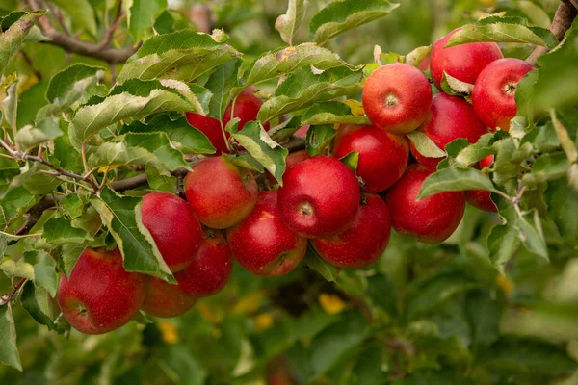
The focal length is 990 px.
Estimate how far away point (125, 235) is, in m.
0.781
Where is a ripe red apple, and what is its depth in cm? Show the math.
Location: (100, 293)
Opposite edges: (67, 320), (125, 270)
Apparent size = sqrt((125 - 67)^2 + (320 - 270)^2) = 77 px
Actual size: about 6.5 cm
Depth = focal length * actual size / apparent size = 990 * 6.5 / 77 = 83.6 cm
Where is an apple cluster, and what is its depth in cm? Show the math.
Location: (304, 194)
Opposite edges: (62, 310), (528, 71)
Apparent size = sqrt((528 - 62)^2 + (310 - 71)^2) = 524 px
Actual size: about 44.9 cm
Depth = focal length * actual size / apparent size = 990 * 44.9 / 524 = 84.8 cm
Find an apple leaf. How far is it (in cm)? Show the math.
Location: (310, 89)
Opposite edges: (259, 110), (362, 71)
Apparent size = sqrt((362 - 259)^2 + (110 - 71)^2) = 110 px
Actual size: about 9.3 cm
Depth = focal length * actual size / apparent size = 990 * 9.3 / 110 = 83.7 cm
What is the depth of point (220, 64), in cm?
86.9
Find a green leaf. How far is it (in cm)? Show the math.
Location: (130, 106)
Opposite edges: (70, 123), (203, 89)
Apparent size = sqrt((203 - 70)^2 + (123 - 89)^2) = 137 px
Actual size: about 10.8 cm
Depth = focal length * actual size / apparent size = 990 * 10.8 / 137 = 78.0 cm
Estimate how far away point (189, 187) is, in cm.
84.4
